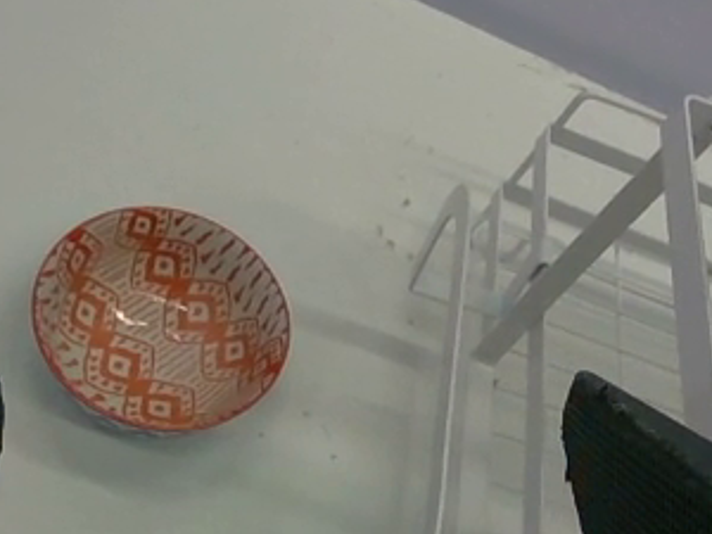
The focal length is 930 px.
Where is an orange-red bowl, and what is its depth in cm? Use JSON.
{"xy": [162, 319], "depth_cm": 46.9}
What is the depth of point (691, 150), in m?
0.298
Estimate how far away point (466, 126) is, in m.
0.643
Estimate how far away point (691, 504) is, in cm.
9.9
